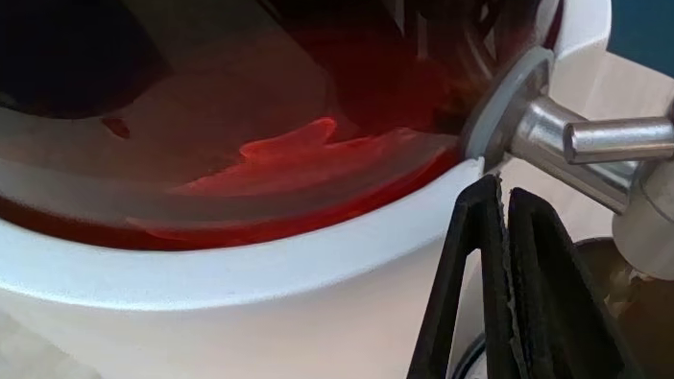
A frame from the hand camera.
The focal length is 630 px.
How far does the camera sit from the point at <268, 242>? Use centimetres. Answer in JSON.
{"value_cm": 13.5}
Who is nearer to the camera, the point at <9, 116> or the point at <370, 326>? Answer in JSON.
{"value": "point at <9, 116>"}
Which is farther away in this picture, the point at <312, 130> or the point at <111, 357>? Answer in JSON.
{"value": "point at <111, 357>"}
